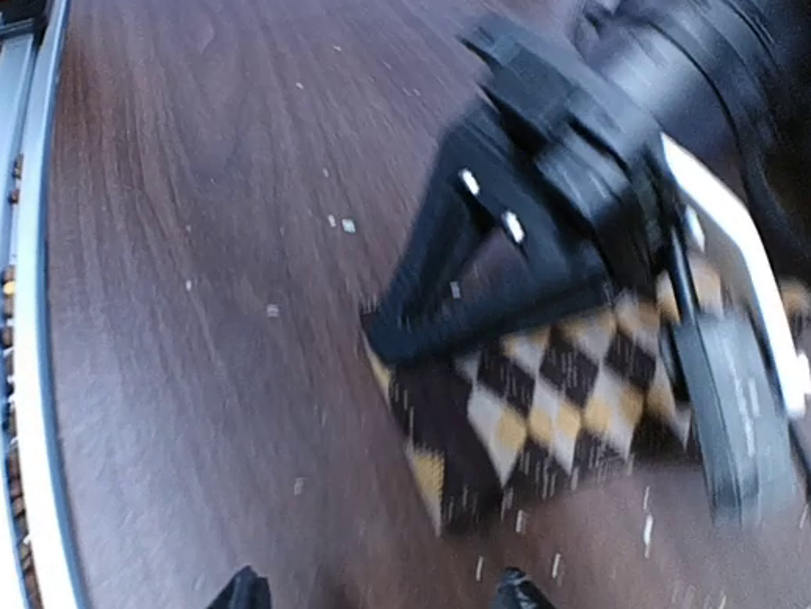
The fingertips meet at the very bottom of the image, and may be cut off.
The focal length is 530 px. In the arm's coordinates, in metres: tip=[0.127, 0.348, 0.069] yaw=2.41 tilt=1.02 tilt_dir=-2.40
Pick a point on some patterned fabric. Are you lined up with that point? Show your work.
Patterned fabric: pixel (536, 415)
Going straight down, the gripper lands at: (348, 607)
Offset right in the picture ≈ 0.068 m
Offset up in the picture ≈ 0.066 m
Picture right, in the arm's axes = (cos(yaw), sin(yaw)) = (cos(2.41), sin(2.41)) = (-0.744, 0.668)
Picture up, in the arm's axes = (-sin(yaw), cos(yaw)) = (-0.668, -0.744)
Move = offset right * picture right + offset up * picture up = 0.068 * (-0.744, 0.668) + 0.066 * (-0.668, -0.744) = (-0.095, -0.004) m
Goal = tip + move = (0.127, 0.348) + (-0.095, -0.004) = (0.032, 0.344) m
Length of the move = sqrt((-0.095)^2 + (-0.004)^2) = 0.095 m
Lined up (within 0.02 m)? 0.095 >= 0.02, so no
